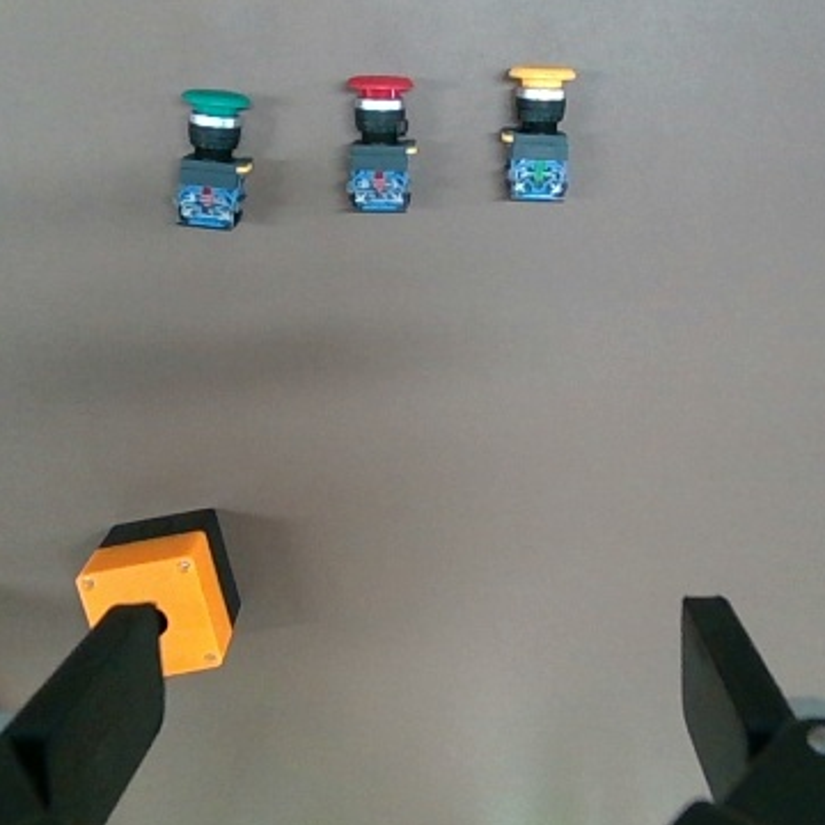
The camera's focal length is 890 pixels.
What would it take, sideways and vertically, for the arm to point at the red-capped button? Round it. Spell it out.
four centimetres to the left, thirteen centimetres up
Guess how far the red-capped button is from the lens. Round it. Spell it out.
fifty centimetres
